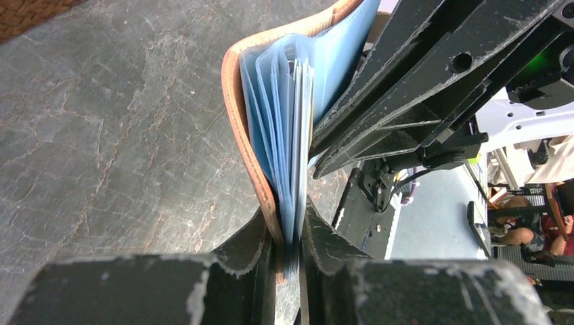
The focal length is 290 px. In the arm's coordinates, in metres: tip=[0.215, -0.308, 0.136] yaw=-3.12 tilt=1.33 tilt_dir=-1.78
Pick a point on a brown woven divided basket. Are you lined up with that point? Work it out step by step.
Brown woven divided basket: pixel (26, 16)
Going straight down, the gripper lands at: (184, 227)
Gap right in the image ≈ -0.127 m
Gap up in the image ≈ 0.123 m
Image right, in the arm's axes = (cos(yaw), sin(yaw)) = (cos(-3.12), sin(-3.12)) = (-1.000, -0.022)
Image up, in the arm's axes = (-sin(yaw), cos(yaw)) = (0.022, -1.000)
Move = gap right × image right + gap up × image up = -0.127 × (-1.000, -0.022) + 0.123 × (0.022, -1.000) = (0.130, -0.120) m
Goal = tip + move = (0.215, -0.308) + (0.130, -0.120) = (0.345, -0.428) m
Distance to move = √(0.130² + (-0.120)²) = 0.177 m
Lined up (within 0.02 m)? 0.177 ≥ 0.02, so no
